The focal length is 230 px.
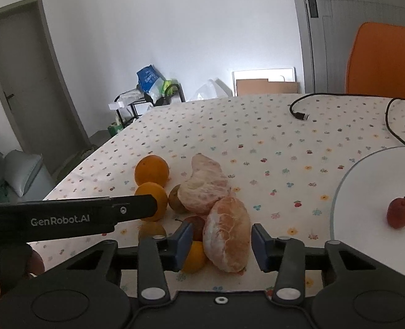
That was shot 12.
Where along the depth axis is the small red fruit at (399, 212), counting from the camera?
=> approx. 12.8 cm
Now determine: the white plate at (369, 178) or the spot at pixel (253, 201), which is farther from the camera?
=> the spot at pixel (253, 201)
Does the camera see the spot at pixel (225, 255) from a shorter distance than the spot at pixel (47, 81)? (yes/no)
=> yes
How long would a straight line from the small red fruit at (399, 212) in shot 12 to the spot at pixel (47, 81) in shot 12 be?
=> approx. 286.7 cm
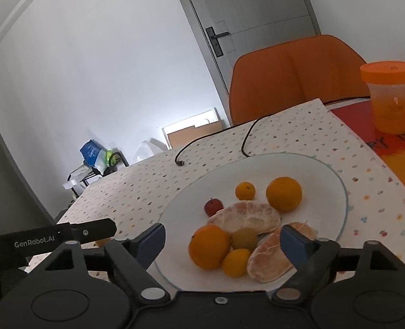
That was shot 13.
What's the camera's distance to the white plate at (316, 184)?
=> approx. 22.6 cm
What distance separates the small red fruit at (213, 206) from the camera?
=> approx. 27.6 cm
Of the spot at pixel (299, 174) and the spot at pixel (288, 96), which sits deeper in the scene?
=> the spot at pixel (288, 96)
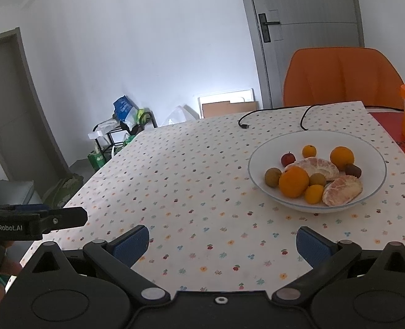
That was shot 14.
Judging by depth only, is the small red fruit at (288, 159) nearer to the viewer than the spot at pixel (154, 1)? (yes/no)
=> yes
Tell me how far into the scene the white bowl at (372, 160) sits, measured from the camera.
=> approx. 27.8 cm
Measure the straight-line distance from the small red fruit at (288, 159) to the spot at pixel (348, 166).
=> approx. 9.9 cm
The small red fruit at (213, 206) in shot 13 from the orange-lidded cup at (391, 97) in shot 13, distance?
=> approx. 30.8 cm
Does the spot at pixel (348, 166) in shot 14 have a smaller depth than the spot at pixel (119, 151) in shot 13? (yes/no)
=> yes
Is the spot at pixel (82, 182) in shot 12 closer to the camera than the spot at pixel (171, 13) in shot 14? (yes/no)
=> yes
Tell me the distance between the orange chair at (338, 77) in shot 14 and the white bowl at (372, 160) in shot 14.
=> approx. 57.0 cm
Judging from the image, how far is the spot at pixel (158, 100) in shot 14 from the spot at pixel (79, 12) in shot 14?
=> approx. 134.7 cm
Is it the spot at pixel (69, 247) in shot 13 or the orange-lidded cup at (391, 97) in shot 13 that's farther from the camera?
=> the orange-lidded cup at (391, 97) in shot 13
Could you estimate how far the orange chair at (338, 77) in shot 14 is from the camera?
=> approx. 69.0 cm
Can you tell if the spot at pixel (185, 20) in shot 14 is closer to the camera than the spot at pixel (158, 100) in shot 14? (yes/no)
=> yes
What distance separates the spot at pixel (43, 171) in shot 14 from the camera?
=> approx. 231.6 cm
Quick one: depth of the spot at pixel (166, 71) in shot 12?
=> approx. 187.0 cm
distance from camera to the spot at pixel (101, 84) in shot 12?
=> approx. 224.3 cm
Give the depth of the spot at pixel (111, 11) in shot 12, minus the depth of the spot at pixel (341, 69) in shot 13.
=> 111.9 cm
